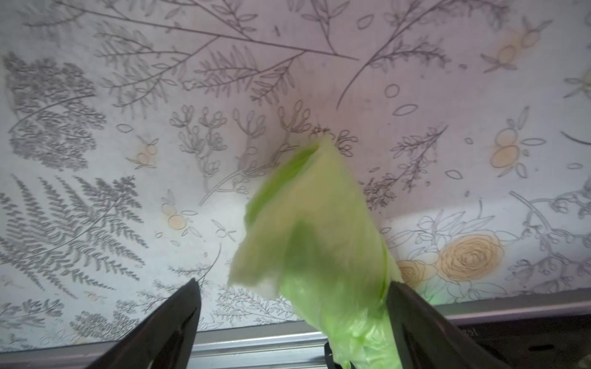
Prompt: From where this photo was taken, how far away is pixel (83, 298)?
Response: 186mm

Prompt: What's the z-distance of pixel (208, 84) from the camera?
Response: 108mm

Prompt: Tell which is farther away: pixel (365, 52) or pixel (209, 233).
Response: Pixel (209, 233)

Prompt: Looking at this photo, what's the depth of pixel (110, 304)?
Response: 188mm

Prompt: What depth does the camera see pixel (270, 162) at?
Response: 125mm

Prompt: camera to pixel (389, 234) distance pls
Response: 143mm

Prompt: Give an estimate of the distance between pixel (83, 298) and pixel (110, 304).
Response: 23mm

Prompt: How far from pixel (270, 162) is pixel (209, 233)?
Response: 69mm

